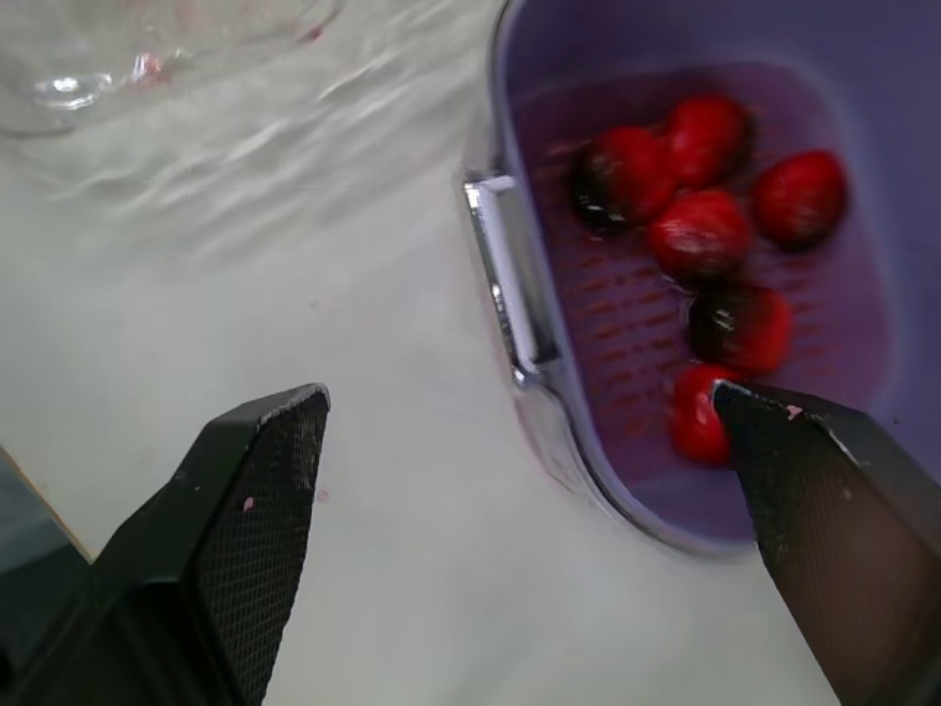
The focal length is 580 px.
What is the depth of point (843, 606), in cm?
6.7
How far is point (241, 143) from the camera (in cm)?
17.3
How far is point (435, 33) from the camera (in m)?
0.183
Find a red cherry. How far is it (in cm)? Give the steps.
Position in the image: (799, 197)
Edge pixels: (782, 161), (821, 238)
Apparent size = √((821 - 782)² + (238 - 161)²) = 86 px
Actual size ≈ 2.8 cm
Distance from the camera = focal length · actual size / apparent size = 580 · 2.8 / 86 = 18.9 cm
